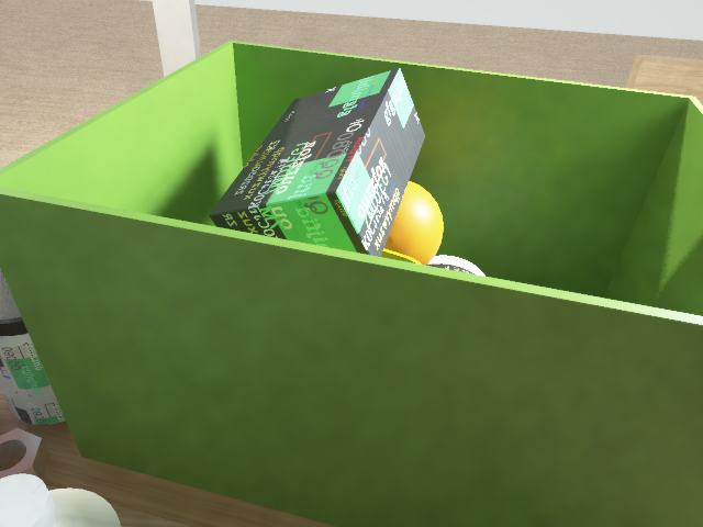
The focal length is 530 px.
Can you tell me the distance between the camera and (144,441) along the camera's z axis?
1.155 feet

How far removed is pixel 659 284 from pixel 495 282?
10.48 inches

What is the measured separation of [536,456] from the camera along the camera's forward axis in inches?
10.46

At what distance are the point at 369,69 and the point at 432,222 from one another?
0.512 feet

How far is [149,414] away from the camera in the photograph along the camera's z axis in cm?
33.1

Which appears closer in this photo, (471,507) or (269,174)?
(471,507)

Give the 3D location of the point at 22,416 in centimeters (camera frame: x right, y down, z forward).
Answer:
(-24.5, 11.4, 39.6)

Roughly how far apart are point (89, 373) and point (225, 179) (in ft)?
0.839

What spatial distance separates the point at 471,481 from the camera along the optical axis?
0.290 meters

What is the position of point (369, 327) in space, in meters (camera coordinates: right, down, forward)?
(0.008, 0.029, 0.244)

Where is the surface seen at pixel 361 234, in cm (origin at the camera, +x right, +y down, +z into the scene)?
(0.6, -1.8, 32.5)

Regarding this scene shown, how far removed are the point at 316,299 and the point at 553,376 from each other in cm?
11.0

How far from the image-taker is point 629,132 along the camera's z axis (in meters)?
0.447

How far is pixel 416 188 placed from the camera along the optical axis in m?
0.425

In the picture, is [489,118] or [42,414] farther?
[489,118]

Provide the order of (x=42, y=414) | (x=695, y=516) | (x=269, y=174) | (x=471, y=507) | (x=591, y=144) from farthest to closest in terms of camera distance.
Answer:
(x=591, y=144)
(x=42, y=414)
(x=269, y=174)
(x=471, y=507)
(x=695, y=516)

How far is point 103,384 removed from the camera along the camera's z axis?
12.78 inches

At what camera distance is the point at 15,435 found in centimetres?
37.4

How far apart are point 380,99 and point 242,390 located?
21.9 cm

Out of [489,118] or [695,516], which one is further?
[489,118]

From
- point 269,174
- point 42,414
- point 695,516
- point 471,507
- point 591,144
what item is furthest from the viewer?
point 591,144

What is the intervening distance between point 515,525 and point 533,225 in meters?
0.296

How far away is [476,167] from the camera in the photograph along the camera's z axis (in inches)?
19.61
